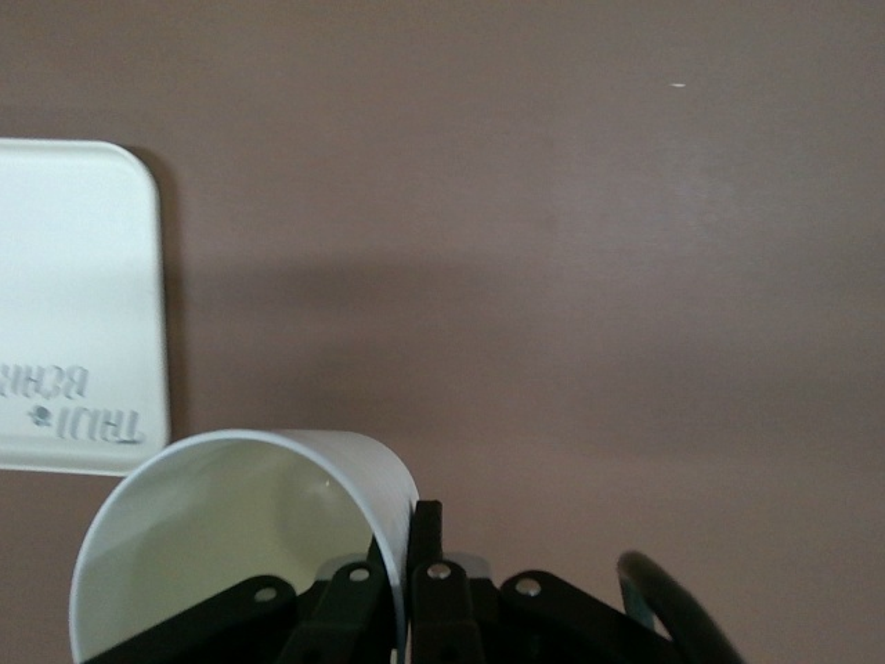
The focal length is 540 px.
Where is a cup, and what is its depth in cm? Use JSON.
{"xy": [231, 505], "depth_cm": 18.1}
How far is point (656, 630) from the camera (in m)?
0.111
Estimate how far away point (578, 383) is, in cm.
34.6
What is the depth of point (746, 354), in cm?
33.6
